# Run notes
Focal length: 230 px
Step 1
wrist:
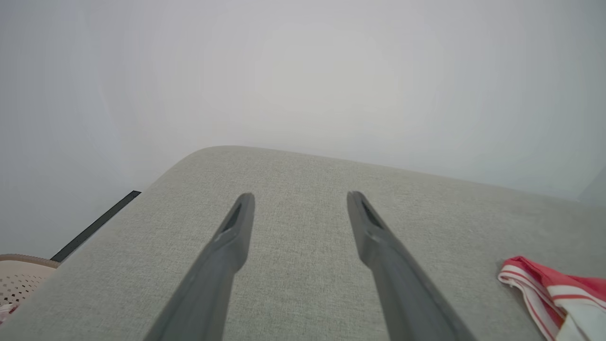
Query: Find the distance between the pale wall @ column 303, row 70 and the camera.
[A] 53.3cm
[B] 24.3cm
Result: A
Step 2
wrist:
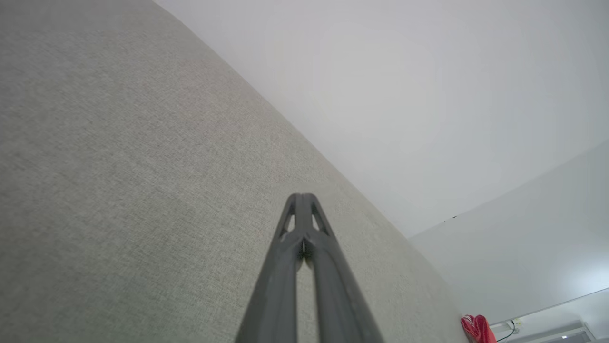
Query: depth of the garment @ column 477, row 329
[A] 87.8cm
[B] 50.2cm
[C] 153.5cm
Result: B
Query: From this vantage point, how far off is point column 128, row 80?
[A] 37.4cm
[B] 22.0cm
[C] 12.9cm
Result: B
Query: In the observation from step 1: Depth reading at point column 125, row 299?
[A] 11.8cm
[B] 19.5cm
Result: B
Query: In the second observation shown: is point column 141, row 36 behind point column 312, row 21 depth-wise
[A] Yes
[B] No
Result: B
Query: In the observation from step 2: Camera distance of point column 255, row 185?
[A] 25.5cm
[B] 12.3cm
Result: A
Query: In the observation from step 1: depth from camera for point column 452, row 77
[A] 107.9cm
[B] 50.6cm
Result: B
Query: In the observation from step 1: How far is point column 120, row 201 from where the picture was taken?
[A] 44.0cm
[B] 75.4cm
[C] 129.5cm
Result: B
